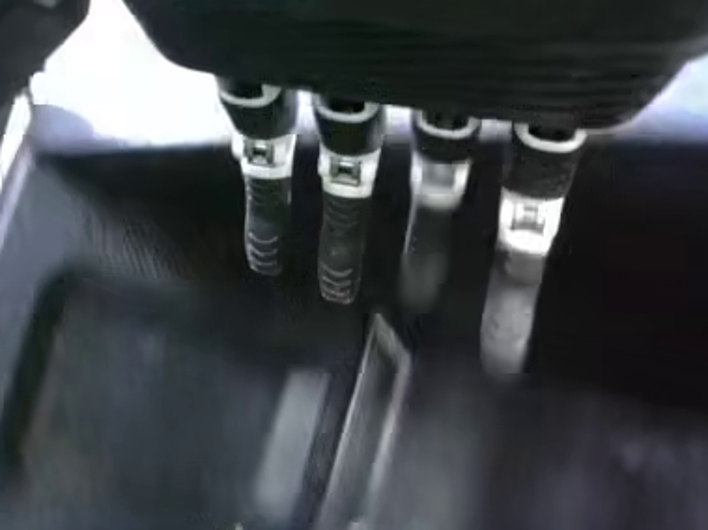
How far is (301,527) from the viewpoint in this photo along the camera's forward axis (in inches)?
17.32

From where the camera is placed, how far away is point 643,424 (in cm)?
38.8

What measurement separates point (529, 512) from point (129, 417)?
9.97 inches

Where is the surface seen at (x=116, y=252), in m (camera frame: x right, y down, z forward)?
(-0.123, -0.006, 0.344)

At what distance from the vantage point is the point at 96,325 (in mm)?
336

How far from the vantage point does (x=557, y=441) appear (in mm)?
419

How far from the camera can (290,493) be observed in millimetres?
433

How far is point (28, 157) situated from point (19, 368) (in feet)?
0.336

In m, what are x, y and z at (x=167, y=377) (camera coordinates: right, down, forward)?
(-0.103, 0.062, 0.367)

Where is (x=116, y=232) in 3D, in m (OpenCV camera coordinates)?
(-0.123, -0.016, 0.343)

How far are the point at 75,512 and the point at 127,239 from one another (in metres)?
0.144

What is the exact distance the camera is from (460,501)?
446 millimetres

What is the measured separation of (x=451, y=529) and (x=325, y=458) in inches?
3.87

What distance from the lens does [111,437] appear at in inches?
13.39

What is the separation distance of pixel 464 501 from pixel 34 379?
286mm

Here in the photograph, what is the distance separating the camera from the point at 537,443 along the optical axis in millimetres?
427

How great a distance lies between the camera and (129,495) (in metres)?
0.346
